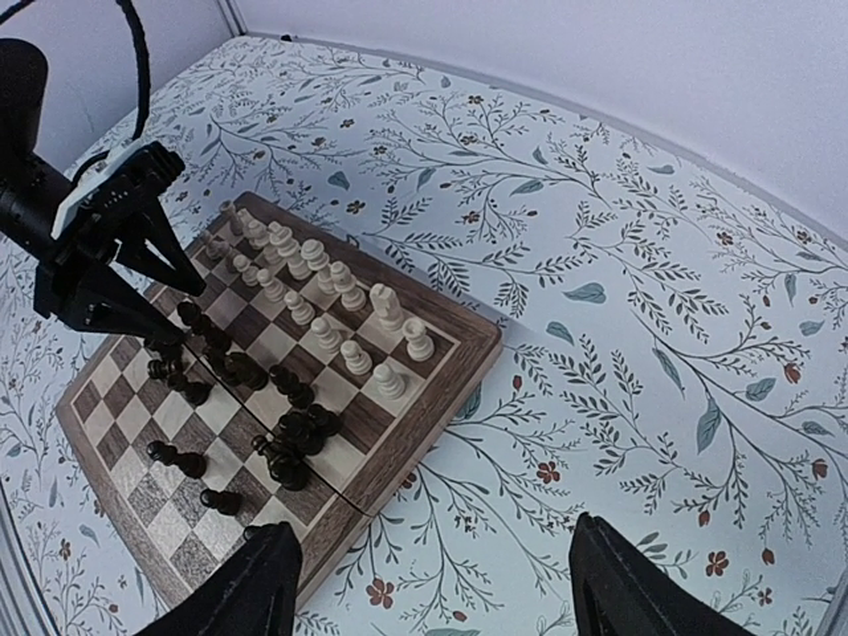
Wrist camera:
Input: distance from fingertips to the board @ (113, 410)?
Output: Approximately 33.1cm.
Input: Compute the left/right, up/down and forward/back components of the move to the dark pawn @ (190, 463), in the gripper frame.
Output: Left: 15.4cm, down: 10.8cm, forward: 12.8cm.
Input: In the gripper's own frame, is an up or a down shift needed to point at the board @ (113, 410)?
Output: Down.
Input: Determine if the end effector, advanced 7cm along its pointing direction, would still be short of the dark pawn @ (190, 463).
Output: Yes.
